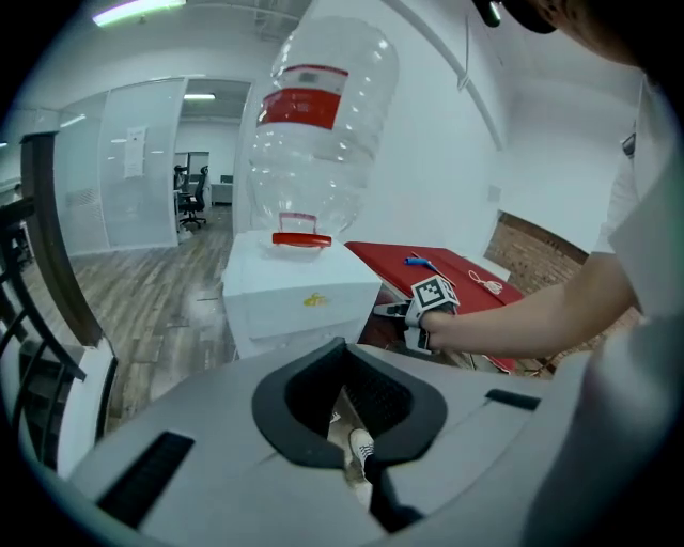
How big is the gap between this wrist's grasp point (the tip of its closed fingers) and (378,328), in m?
0.350

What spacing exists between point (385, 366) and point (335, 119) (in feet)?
0.976

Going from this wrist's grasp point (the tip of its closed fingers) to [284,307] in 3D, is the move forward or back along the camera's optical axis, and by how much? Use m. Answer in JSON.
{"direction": "forward", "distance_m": 0.149}

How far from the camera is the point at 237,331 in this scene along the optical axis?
0.788ft

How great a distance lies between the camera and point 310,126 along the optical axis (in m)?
0.187

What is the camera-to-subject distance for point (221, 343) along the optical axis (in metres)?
0.884

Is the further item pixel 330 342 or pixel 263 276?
pixel 263 276

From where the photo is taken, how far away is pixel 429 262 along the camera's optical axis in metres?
0.782

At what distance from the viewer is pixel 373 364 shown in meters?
0.075

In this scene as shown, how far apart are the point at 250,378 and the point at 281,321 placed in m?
0.225

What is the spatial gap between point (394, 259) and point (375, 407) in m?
0.764

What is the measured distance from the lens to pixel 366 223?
0.841 metres

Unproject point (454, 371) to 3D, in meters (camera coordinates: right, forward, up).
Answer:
(0.055, 0.061, -0.050)

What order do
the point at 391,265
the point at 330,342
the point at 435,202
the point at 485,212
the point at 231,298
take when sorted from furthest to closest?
the point at 485,212 → the point at 435,202 → the point at 391,265 → the point at 231,298 → the point at 330,342

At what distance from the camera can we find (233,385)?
0.051 m

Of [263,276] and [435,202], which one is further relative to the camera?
[435,202]

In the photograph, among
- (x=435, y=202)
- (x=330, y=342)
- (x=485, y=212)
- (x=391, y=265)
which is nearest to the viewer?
(x=330, y=342)

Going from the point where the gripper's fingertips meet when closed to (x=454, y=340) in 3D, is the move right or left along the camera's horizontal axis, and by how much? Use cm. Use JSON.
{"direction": "right", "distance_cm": 21.3}

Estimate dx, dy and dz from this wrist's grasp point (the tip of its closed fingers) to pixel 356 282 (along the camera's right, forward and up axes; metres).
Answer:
(0.020, 0.197, 0.027)

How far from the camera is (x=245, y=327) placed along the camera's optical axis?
0.794 feet

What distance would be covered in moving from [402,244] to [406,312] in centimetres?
77.2

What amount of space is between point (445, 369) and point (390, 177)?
0.896 meters

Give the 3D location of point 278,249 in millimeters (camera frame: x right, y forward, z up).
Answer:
(-144, 351, 45)

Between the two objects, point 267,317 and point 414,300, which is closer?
point 267,317

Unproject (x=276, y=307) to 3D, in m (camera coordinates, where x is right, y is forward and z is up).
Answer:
(-0.108, 0.250, -0.063)

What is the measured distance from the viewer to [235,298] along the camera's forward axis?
21.5cm

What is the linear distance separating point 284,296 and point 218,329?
3.749 ft
